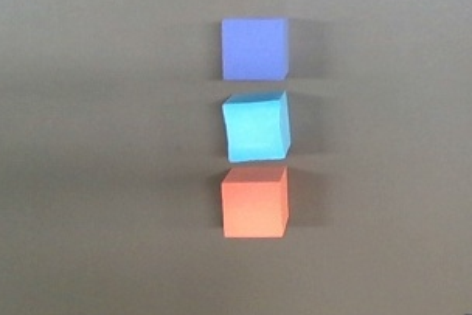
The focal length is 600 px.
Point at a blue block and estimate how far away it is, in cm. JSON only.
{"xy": [255, 117], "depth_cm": 60.9}
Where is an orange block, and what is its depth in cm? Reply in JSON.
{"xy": [255, 190], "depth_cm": 62.4}
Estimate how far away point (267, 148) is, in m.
0.61
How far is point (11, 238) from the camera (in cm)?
71.0
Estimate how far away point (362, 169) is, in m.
0.67
